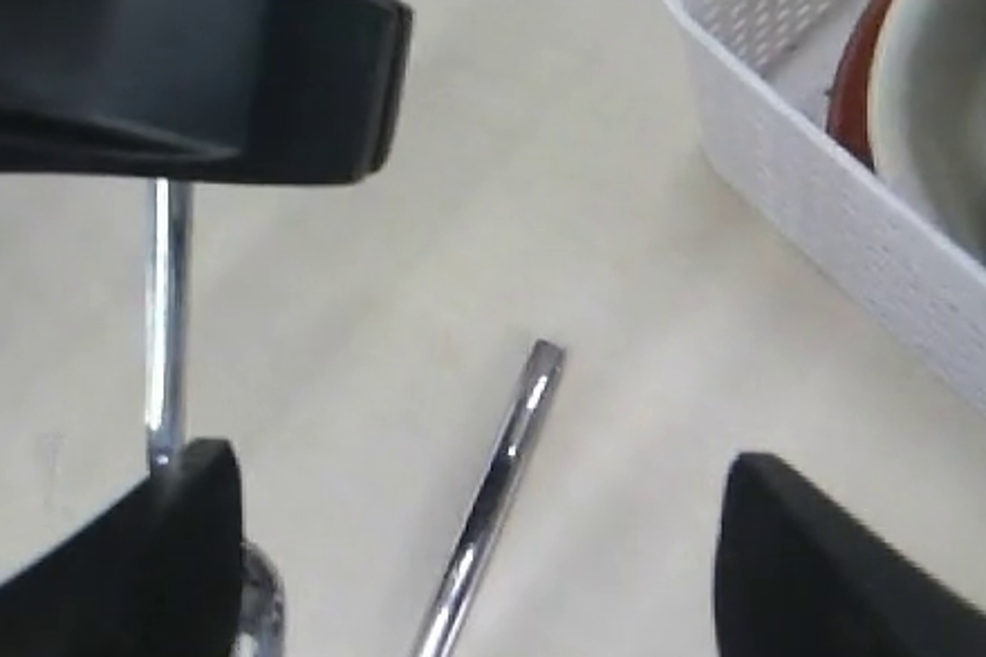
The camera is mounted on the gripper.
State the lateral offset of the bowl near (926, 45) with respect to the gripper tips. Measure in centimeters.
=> Right 11.3 centimeters.
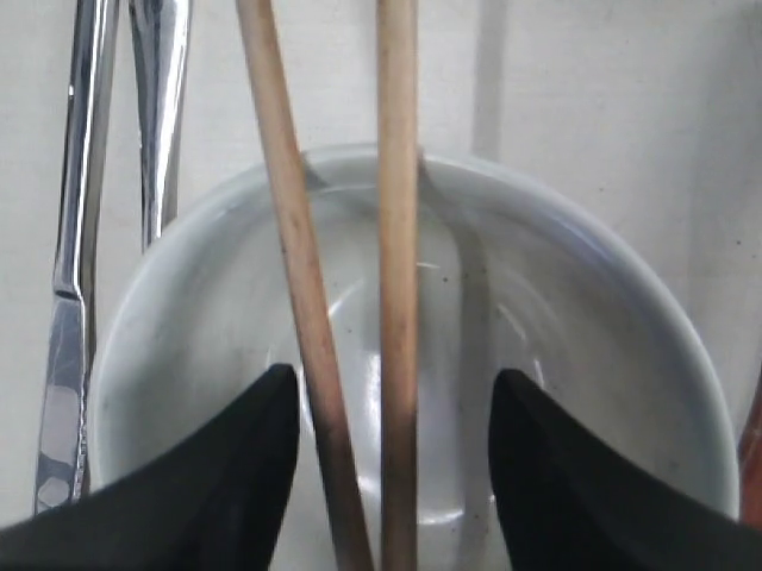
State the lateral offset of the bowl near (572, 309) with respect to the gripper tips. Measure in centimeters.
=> Right 4.4 centimeters.
